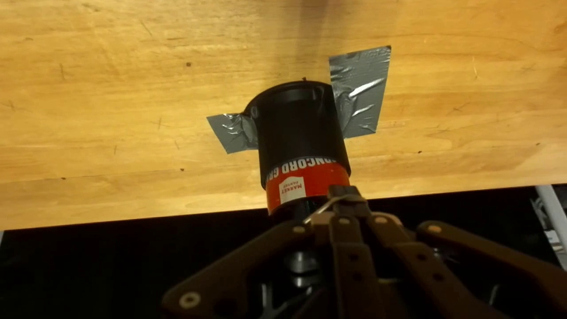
[request] Between the point at <344, 96> and the point at <254, 258>, which is nearer the lens?
[reply] The point at <254, 258>.
[request] Check if the point at <199, 44> is closer to camera than the point at <221, 227>. Answer yes or no.
[reply] Yes.
[request] If I'm looking through this camera, how far away is the point at <10, 242>? Report lengths in mm.
[reply] Around 685 mm.
[request] Does the point at <15, 157> sit beyond the 800 mm mark from the camera? Answer yes or no.
[reply] No.
[request] Tell me how far into the scene the point at <456, 131> sits, measured from the camera. Report lengths in mm.
[reply] Around 379 mm.
